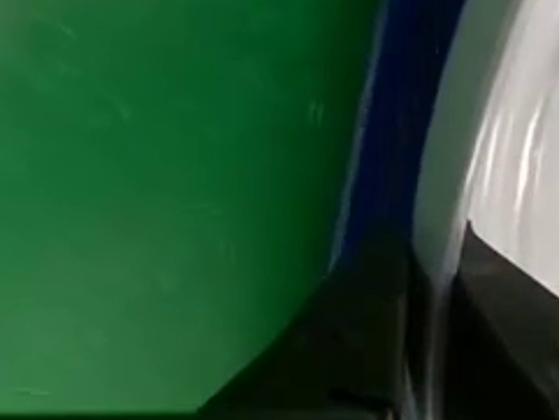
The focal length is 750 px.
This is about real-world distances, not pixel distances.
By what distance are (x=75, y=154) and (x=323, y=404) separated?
11.4 centimetres

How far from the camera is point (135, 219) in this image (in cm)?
16.8

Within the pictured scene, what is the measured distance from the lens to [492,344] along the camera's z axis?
0.070m

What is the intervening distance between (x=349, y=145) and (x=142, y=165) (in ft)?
0.157

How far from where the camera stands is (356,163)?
0.588 ft

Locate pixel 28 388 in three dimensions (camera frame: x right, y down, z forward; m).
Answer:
(-0.051, 0.036, 0.167)

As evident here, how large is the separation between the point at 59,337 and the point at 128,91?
5.3 centimetres

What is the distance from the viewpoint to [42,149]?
15.9cm

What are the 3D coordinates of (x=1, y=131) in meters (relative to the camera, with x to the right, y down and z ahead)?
(-0.055, -0.016, 0.157)

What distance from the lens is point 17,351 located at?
165 millimetres

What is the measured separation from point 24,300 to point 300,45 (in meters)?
0.080

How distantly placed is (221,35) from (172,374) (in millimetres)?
76

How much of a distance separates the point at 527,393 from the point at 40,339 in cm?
12.6

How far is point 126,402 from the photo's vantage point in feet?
0.568

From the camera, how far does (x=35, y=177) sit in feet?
0.525

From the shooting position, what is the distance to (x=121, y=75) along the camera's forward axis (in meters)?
0.162

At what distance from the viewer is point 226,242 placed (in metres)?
0.175

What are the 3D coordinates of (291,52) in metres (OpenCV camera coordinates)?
(0.003, -0.036, 0.171)
